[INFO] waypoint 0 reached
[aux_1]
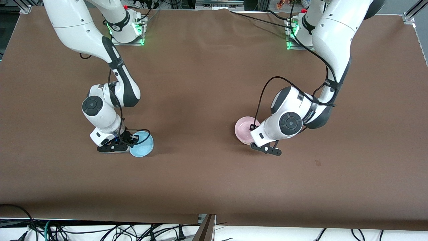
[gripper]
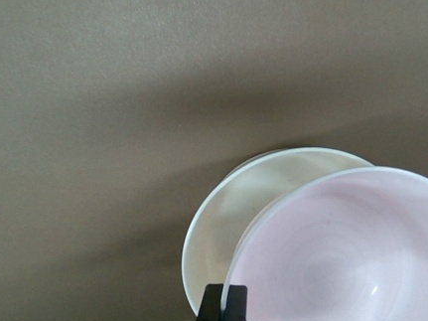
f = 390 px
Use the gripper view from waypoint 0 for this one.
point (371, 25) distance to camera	0.20 meters.
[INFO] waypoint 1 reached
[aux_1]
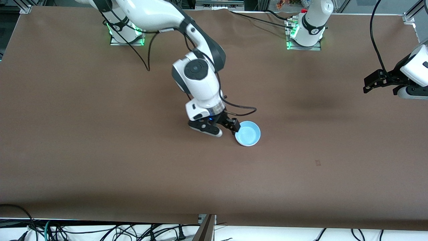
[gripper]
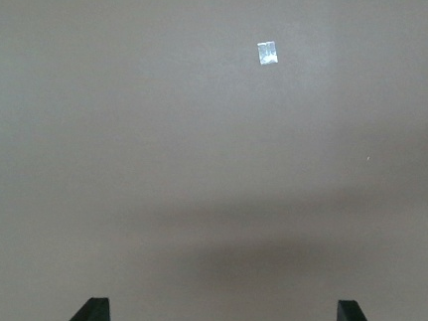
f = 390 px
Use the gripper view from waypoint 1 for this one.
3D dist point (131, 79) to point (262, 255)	0.32 meters.
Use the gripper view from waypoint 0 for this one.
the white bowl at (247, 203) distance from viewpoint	0.21 meters.
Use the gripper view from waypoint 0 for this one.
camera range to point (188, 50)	0.20 meters.
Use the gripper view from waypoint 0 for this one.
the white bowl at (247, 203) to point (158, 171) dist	0.05 meters.
